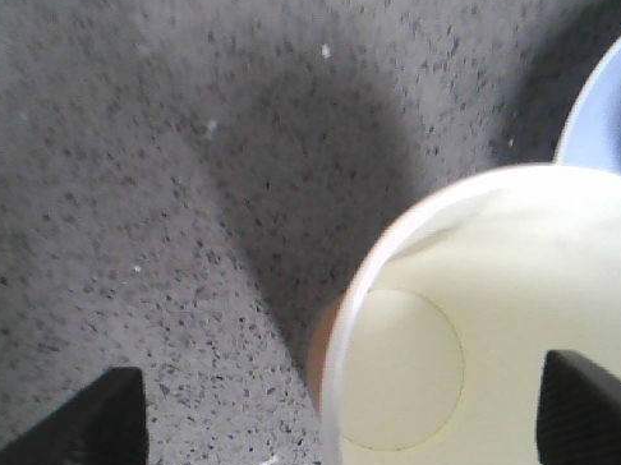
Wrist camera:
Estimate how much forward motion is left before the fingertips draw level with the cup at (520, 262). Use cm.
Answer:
Roughly 5.2 cm.
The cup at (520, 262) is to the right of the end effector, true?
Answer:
Yes.
